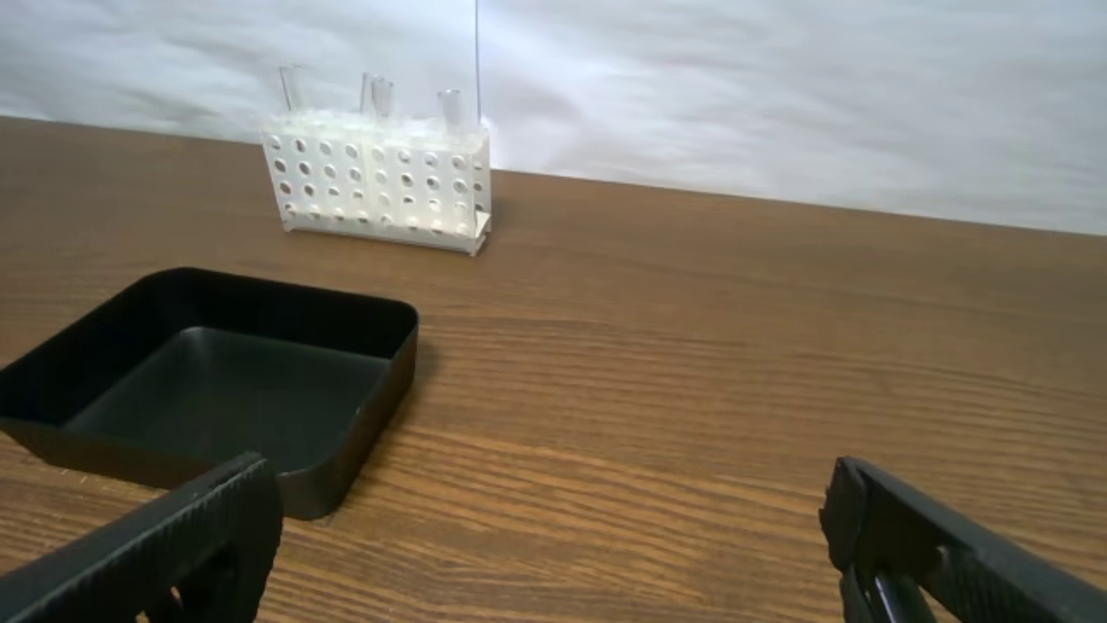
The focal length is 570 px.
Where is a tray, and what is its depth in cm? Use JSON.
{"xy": [206, 390], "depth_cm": 33.2}
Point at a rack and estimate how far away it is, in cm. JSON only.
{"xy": [383, 173], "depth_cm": 43.6}
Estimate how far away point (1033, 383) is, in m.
0.370
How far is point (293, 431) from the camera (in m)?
0.309
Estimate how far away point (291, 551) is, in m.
0.252
